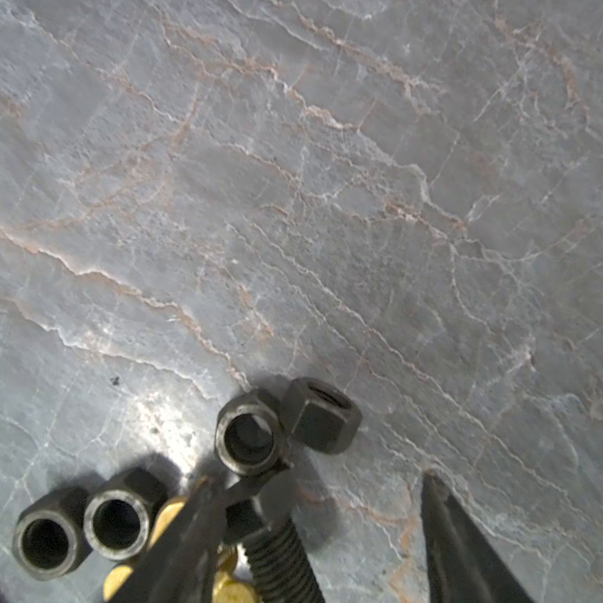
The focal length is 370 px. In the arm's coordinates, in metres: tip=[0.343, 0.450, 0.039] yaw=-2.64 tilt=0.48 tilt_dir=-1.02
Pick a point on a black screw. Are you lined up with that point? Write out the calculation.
Black screw: pixel (287, 567)
Where the gripper would land: (329, 466)
Error right in the image ~ -0.012 m
Error up in the image ~ -0.021 m
Image right, in the arm's axes = (cos(yaw), sin(yaw)) = (cos(-2.64), sin(-2.64)) = (-0.877, -0.481)
Image up, in the arm's axes = (-sin(yaw), cos(yaw)) = (0.481, -0.877)
Move = error right * image right + error up * image up = -0.012 * (-0.877, -0.481) + (-0.021) * (0.481, -0.877) = (0.000, 0.024) m
Target = tip + move = (0.343, 0.450) + (0.000, 0.024) = (0.343, 0.474) m
Length of the move = sqrt(0.000**2 + 0.024**2) = 0.024 m
Lined up (within 0.02 m)? 0.024 >= 0.02, so no
